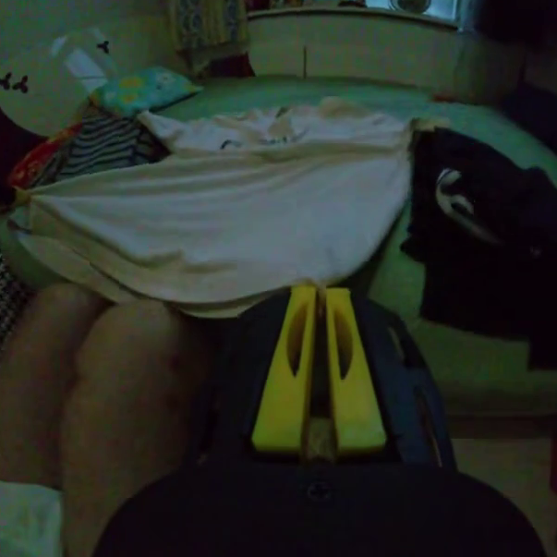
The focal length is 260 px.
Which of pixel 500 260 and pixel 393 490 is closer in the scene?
pixel 393 490

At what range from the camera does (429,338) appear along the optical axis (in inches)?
11.14

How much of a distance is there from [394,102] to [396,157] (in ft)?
2.665

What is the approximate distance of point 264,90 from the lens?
125.8 centimetres

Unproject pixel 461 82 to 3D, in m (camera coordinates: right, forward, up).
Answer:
(1.222, 1.252, 1.470)

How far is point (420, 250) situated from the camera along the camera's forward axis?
1.063 feet

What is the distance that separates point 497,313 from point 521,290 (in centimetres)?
4.8

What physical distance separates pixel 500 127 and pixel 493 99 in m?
0.901

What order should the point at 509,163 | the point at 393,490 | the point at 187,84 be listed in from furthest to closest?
1. the point at 187,84
2. the point at 509,163
3. the point at 393,490

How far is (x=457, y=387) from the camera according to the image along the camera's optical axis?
0.269 metres

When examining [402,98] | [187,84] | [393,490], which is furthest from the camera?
[187,84]

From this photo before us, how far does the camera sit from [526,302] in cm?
23.6

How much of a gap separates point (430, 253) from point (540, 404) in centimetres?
31.1

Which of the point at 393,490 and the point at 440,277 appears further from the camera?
the point at 440,277

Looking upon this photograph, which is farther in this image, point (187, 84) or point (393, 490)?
point (187, 84)

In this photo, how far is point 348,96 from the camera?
1.060 m

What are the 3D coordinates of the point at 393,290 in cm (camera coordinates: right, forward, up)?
(14.8, 31.4, -1.4)

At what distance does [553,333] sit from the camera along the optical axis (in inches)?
8.19

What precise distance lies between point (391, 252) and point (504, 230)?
0.540 ft

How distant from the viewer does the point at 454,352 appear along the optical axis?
0.893ft

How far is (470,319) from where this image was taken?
0.268 meters

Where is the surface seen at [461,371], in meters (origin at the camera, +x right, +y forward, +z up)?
(0.236, 0.267, -0.121)

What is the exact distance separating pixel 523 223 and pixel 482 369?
20.6 cm
